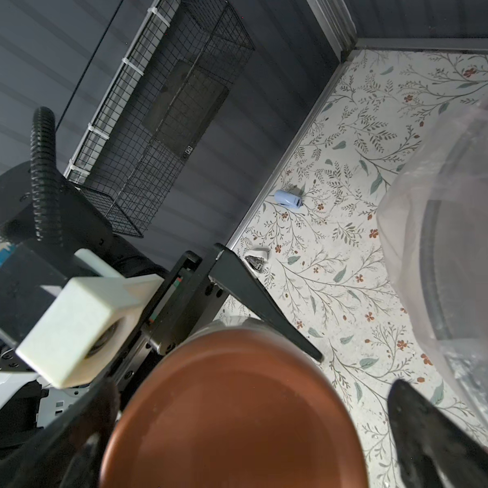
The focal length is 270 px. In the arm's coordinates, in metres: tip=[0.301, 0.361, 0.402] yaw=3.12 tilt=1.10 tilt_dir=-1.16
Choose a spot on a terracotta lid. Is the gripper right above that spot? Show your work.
Terracotta lid: at (236, 415)
Going straight down, the gripper lands at: (257, 395)
Gap right in the image ≈ 0.006 m (measured parallel to the ground, though from here the point appears left of the landing spot)
Gap up in the image ≈ -0.005 m
Image right, in the arm's axes = (cos(yaw), sin(yaw)) = (cos(3.12), sin(3.12)) = (-1.000, 0.022)
Image up, in the arm's axes = (-sin(yaw), cos(yaw)) = (-0.022, -1.000)
Move = gap right * image right + gap up * image up = 0.006 * (-1.000, 0.022) + (-0.005) * (-0.022, -1.000) = (-0.006, 0.005) m
Target = tip + move = (0.301, 0.361) + (-0.006, 0.005) = (0.295, 0.366) m
Length of the move = sqrt((-0.006)^2 + 0.005^2) = 0.008 m
Lined up (within 0.02 m)? 0.008 < 0.02, so yes
